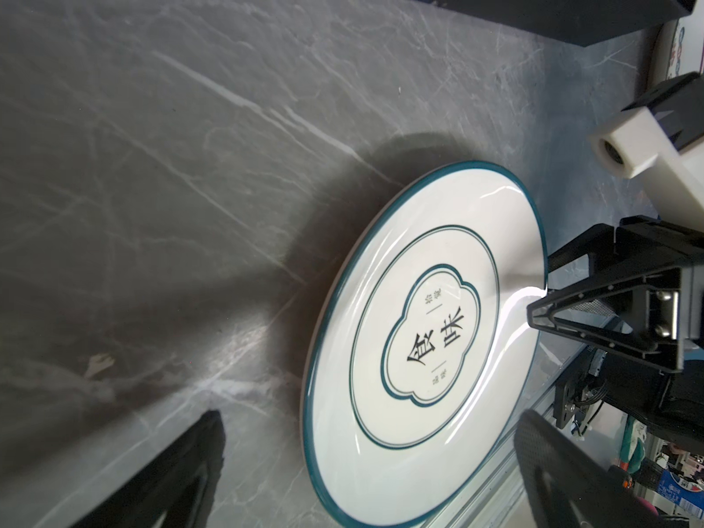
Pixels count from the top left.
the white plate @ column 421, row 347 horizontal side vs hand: right
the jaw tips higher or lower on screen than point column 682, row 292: lower
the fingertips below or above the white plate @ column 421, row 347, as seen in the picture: below
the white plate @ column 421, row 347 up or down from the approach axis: down
